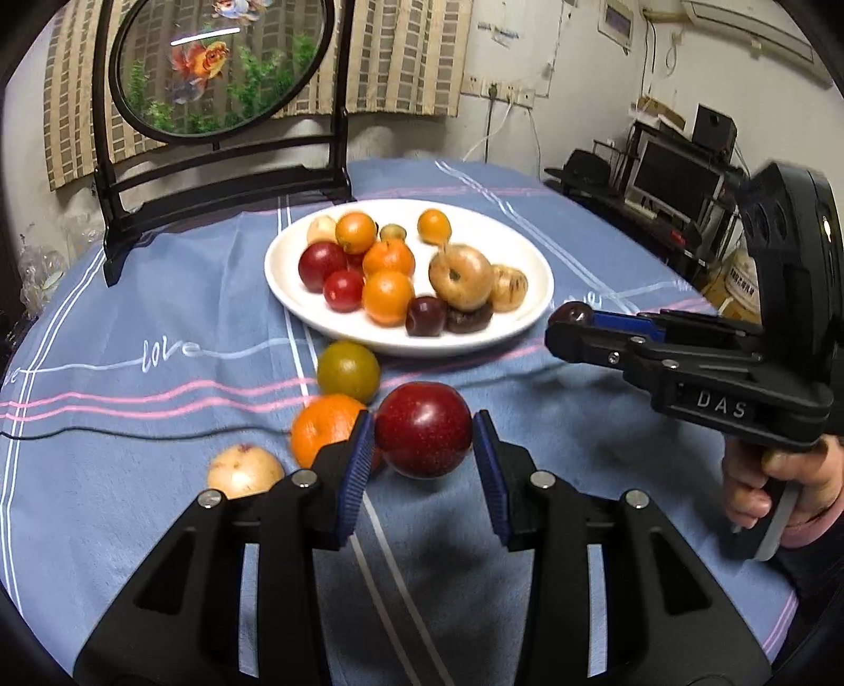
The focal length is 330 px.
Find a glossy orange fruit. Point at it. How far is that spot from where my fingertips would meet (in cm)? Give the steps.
Where the fingertips would meet: pixel (421, 419), depth ~ 13.1 cm
Glossy orange fruit: pixel (388, 291), depth ~ 21.8 cm
Forward = object depth - fingertip depth = 21.8 - 13.1 = 8.7 cm
Right of the fingertips ~ -2.2 cm
Down from the fingertips ~ -6.4 cm
Total distance = sqrt(forward**2 + right**2 + down**2) = sqrt(8.7**2 + (-2.2)**2 + (-6.4)**2) = 11.0 cm
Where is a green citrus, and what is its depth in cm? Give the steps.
Position in the image: (347, 368)
Edges: (317, 363), (380, 377)
Span in the image = sqrt((380 - 317)**2 + (377 - 363)**2) = 65 px
Physical span ~ 3.7 cm
Depth = focal length * physical span / span in the image = 330 * 3.7 / 65 = 18.8 cm
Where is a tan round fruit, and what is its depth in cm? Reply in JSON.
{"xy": [241, 470], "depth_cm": 12.4}
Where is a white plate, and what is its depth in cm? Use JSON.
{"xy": [502, 246], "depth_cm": 33.1}
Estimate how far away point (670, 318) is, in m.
0.144
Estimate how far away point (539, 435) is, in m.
0.187
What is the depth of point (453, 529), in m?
0.142
